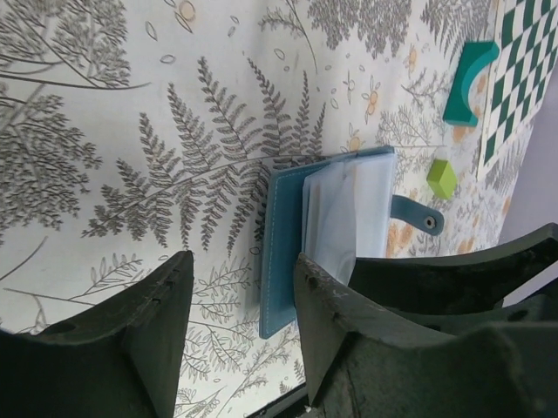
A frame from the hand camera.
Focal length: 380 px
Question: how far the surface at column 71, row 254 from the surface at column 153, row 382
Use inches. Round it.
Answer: roughly 3 in

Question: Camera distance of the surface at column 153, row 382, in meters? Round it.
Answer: roughly 0.08 m

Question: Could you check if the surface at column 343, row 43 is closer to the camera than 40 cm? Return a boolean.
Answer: true

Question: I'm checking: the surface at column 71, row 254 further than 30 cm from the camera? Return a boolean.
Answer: false

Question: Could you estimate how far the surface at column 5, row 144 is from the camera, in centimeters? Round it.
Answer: roughly 11 cm

